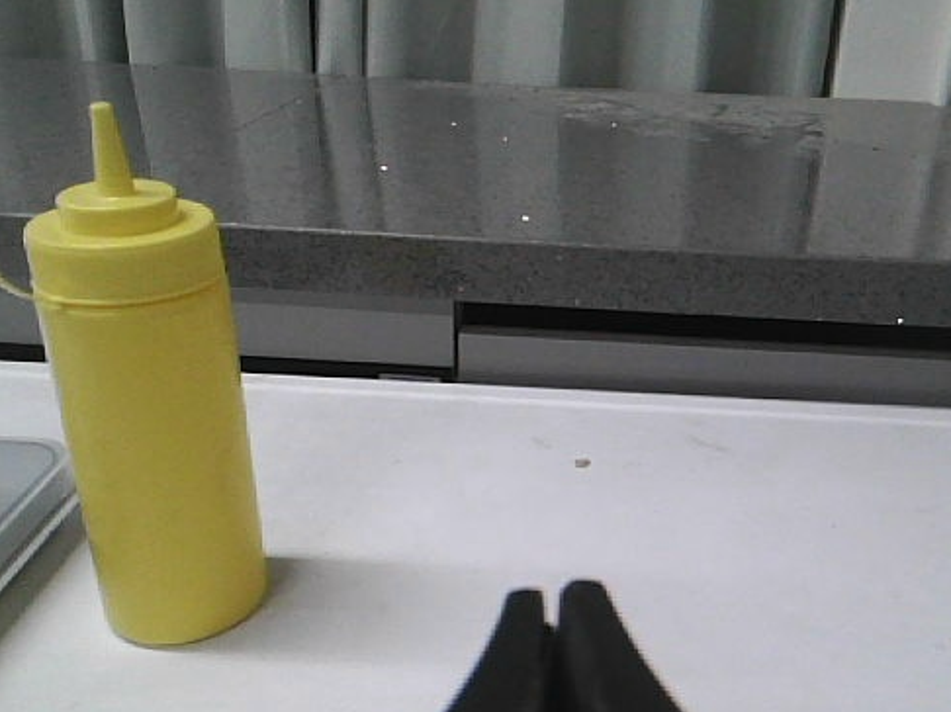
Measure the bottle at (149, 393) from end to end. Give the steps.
Actual size ≈ 19.4 cm
Edges: (95, 102), (196, 639)
Apparent size = √((196 − 95)² + (639 − 102)²) = 546 px
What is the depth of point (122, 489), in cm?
32.7
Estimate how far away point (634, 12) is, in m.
1.11
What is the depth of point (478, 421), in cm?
55.4
